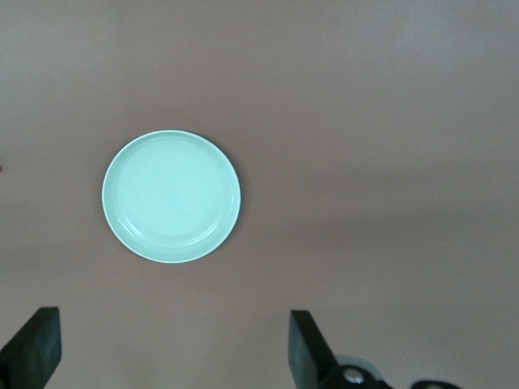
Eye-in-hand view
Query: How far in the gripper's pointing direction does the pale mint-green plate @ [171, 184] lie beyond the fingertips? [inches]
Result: Approx. 16.4 in
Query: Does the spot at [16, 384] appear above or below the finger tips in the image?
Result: Below
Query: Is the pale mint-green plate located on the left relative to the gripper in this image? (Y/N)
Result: Y
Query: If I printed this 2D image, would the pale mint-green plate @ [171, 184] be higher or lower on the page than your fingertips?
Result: Higher
